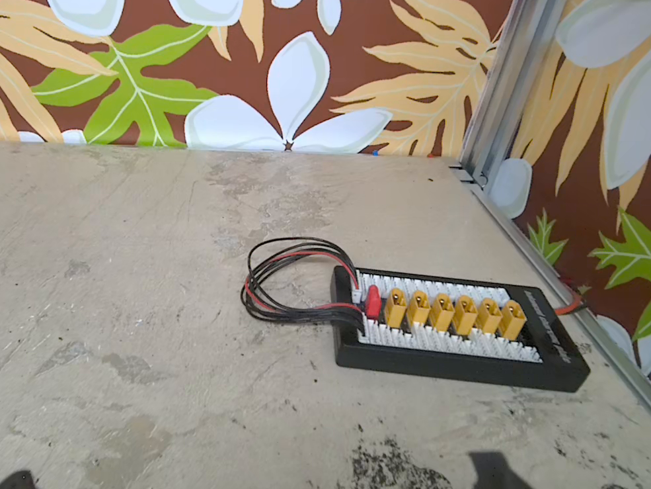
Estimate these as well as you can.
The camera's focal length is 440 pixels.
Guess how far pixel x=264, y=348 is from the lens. 26.5 centimetres.
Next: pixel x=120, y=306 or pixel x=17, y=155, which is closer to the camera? Pixel x=120, y=306.
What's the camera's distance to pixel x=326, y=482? 21.2 centimetres.
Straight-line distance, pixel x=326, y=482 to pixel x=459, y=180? 33.8 centimetres.
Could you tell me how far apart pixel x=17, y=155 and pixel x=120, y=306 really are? 23.0 centimetres.
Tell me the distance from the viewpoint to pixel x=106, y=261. 29.5 centimetres.
